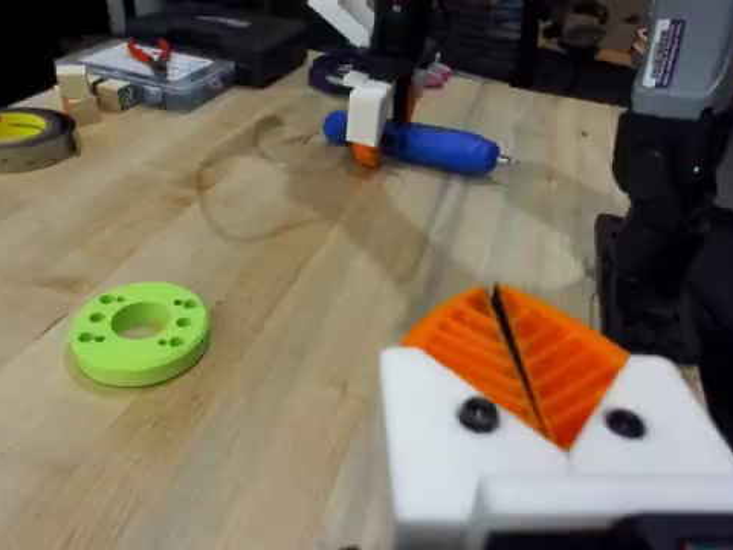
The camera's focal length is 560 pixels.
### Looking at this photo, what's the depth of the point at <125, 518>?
Roughly 28.2 centimetres.

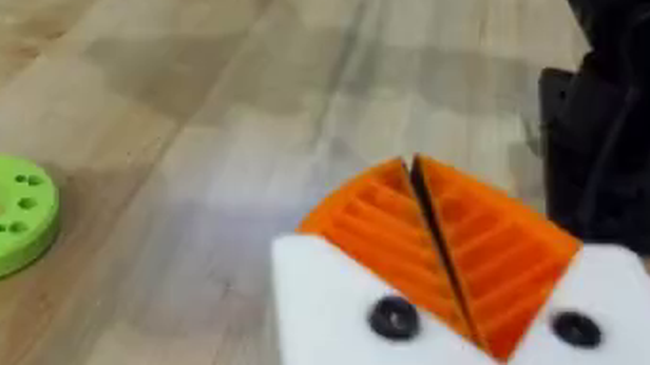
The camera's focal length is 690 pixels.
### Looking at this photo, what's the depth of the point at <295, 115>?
Roughly 49.9 centimetres.

